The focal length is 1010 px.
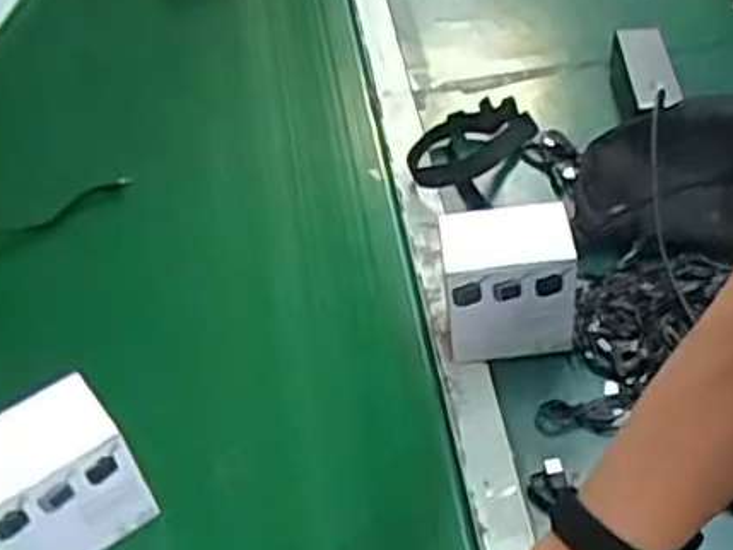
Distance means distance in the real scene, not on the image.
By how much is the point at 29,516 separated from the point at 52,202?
0.920 metres

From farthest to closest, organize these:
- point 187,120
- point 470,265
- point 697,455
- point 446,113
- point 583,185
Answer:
point 187,120
point 446,113
point 583,185
point 470,265
point 697,455

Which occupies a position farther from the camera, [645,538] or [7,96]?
[7,96]

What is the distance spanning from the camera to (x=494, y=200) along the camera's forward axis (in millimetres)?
952

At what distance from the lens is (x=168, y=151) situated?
1.491m

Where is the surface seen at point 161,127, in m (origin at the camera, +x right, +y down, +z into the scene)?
(-0.280, -0.206, 1.466)

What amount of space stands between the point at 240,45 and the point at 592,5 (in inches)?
20.00

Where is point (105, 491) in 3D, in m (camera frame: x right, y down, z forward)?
(-0.173, 0.146, 0.712)

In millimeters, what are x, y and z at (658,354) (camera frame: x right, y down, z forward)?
(230, 63, 775)

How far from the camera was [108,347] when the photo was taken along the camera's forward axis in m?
0.947

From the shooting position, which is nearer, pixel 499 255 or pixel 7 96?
pixel 499 255

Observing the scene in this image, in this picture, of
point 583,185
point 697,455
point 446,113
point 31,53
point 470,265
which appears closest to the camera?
point 697,455

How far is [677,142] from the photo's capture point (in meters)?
0.864

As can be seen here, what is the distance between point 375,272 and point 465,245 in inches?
11.07

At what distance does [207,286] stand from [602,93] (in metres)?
0.445

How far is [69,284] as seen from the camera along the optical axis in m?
0.917

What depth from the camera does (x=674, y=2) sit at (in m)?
1.166

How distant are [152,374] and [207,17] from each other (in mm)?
601

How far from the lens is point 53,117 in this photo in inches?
56.27

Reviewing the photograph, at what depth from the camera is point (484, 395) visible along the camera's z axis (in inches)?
31.57

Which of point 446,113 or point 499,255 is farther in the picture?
point 446,113

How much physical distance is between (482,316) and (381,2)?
0.569 m

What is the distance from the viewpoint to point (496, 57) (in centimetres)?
108.3
